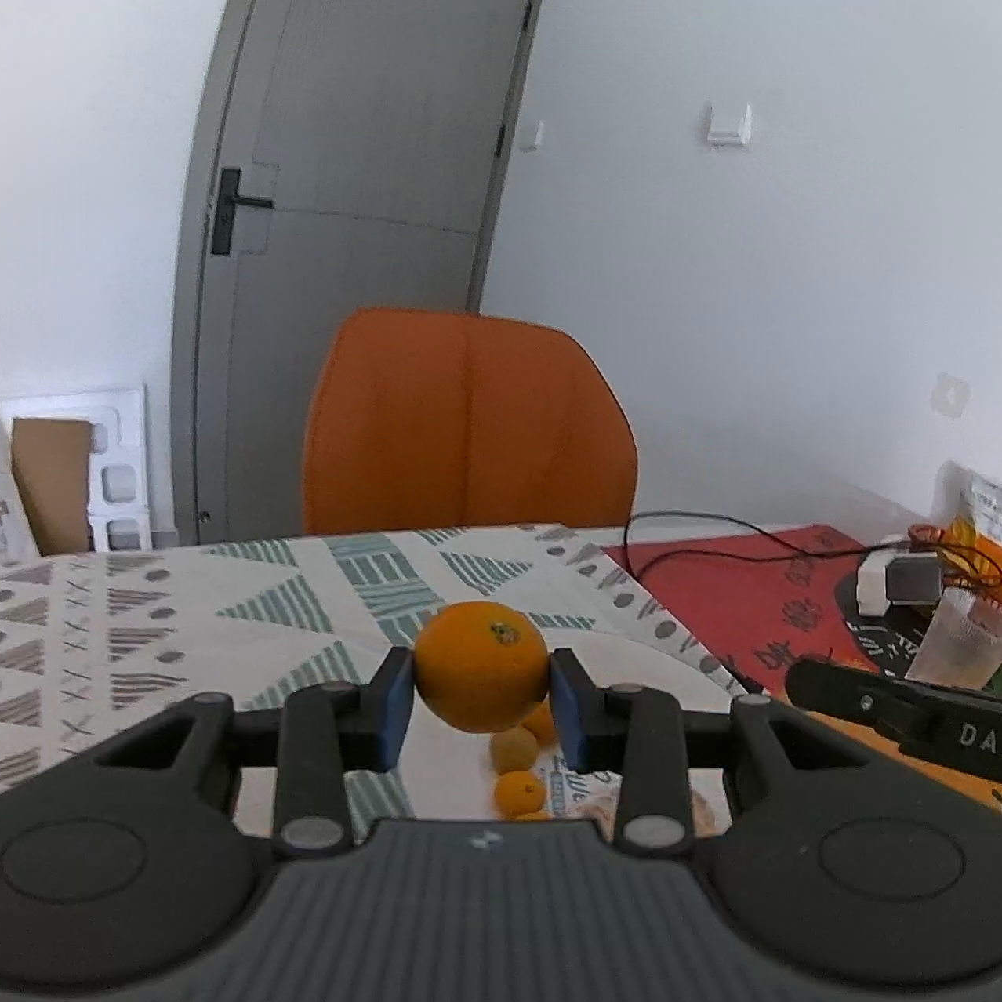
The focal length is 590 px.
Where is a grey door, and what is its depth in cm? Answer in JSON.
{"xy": [350, 234], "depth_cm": 140.3}
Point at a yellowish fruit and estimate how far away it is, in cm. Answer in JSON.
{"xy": [513, 748], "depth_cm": 27.8}
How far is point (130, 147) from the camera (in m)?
1.014
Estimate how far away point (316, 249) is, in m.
1.384
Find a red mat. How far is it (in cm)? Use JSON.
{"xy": [749, 589], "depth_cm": 53.7}
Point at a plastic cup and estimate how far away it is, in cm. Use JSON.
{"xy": [961, 636], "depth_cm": 36.1}
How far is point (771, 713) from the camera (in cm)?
8.9
